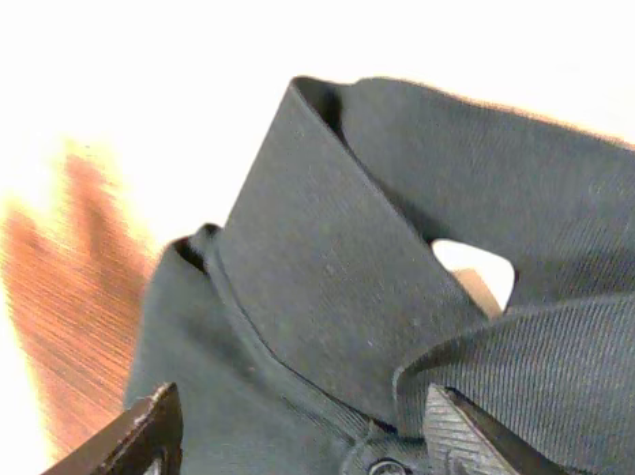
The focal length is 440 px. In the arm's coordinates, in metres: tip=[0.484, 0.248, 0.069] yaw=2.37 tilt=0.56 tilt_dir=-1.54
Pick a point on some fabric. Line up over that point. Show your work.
Fabric: pixel (311, 317)
Going straight down, the gripper lands at: (373, 352)
Gap right in the picture ≈ -0.023 m
Gap up in the picture ≈ 0.009 m
Picture right, in the arm's axes = (cos(yaw), sin(yaw)) = (cos(2.37), sin(2.37)) = (-0.717, 0.697)
Picture up, in the arm's axes = (-sin(yaw), cos(yaw)) = (-0.697, -0.717)
Move = gap right × picture right + gap up × picture up = -0.023 × (-0.717, 0.697) + 0.009 × (-0.697, -0.717) = (0.010, -0.022) m
Goal = tip + move = (0.484, 0.248) + (0.010, -0.022) = (0.494, 0.226) m
Length of the move = √(0.010² + (-0.022)²) = 0.024 m
Lined up already (within 0.02 m)? 0.024 ≥ 0.02, so no
